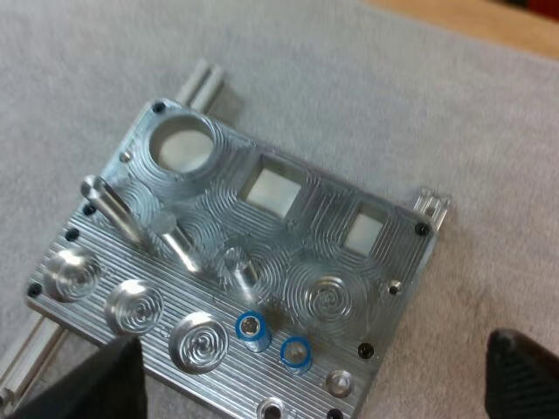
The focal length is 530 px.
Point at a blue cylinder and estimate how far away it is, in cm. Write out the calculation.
Position in the image: (251, 327)
Endpoints: (238, 337), (266, 326)
Apparent size = √((266 - 238)² + (337 - 326)²) = 30 px
Actual size ≈ 1.7 cm
Depth = focal length · actual size / apparent size = 530 · 1.7 / 30 = 30.0 cm
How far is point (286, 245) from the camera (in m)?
0.37
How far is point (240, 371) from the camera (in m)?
0.35
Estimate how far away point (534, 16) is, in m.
0.50
